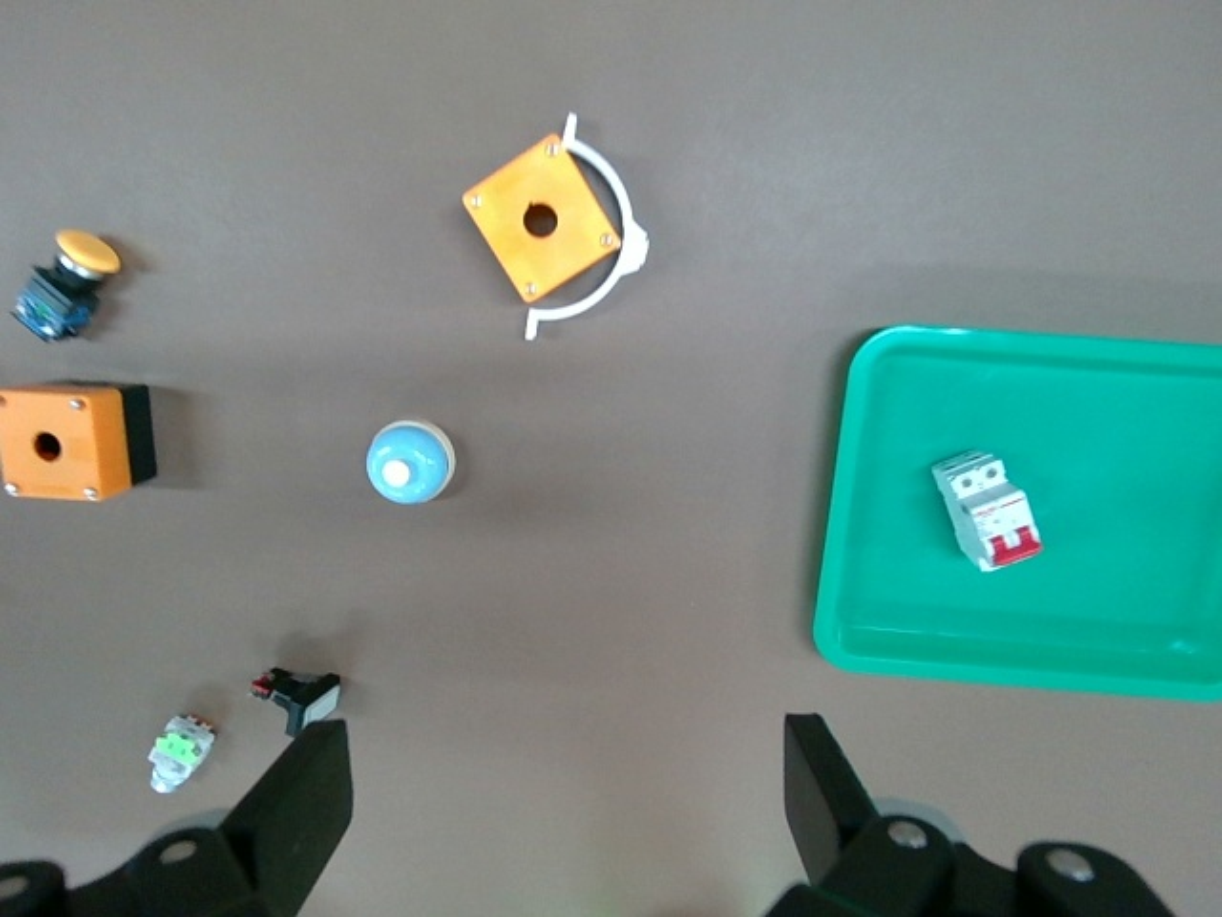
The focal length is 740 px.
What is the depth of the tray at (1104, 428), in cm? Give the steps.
Actual size ≈ 26.3 cm
Edge pixels: (1016, 684), (1039, 335)
Size in the image = √((1039 − 1016)² + (684 − 335)²) = 350 px
Depth = focal length × actual size ÷ size in the image = 740 × 26.3 ÷ 350 = 55.6 cm
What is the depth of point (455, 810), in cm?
64.8
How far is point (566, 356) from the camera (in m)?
0.54
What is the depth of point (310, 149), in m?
0.52
